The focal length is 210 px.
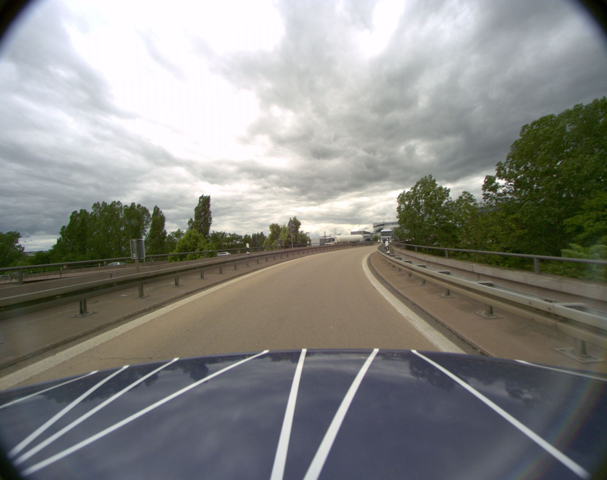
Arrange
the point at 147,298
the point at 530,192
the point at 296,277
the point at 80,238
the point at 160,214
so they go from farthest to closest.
the point at 80,238
the point at 160,214
the point at 530,192
the point at 296,277
the point at 147,298

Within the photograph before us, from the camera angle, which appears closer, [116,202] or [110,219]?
[110,219]

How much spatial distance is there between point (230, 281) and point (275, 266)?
4.83 meters

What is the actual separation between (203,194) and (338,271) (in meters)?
52.1

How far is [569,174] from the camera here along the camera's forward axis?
23.4 metres

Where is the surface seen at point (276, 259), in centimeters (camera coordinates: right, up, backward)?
(-225, -140, -1710)

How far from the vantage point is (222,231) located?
56242 mm

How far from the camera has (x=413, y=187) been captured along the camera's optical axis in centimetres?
3903

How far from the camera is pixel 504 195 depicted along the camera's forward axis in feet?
107

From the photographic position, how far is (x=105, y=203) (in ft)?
226

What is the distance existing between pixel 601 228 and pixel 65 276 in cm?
6954

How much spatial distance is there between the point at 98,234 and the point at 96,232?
1.30 metres

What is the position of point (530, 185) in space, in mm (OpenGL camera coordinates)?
(32165, 8040, -30315)

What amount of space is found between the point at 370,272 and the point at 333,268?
202cm

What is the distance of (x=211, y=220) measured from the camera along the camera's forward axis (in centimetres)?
5359

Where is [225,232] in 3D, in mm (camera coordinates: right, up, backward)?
(-19978, 2538, -53689)

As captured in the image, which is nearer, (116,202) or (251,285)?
(251,285)

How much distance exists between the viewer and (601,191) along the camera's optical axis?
864 inches

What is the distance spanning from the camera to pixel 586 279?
54.4ft

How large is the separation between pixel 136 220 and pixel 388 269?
6705 centimetres

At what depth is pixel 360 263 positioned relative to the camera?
13342mm

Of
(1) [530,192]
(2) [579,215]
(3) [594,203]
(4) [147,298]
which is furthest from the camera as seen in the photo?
(1) [530,192]

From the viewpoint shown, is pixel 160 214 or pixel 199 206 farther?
pixel 160 214
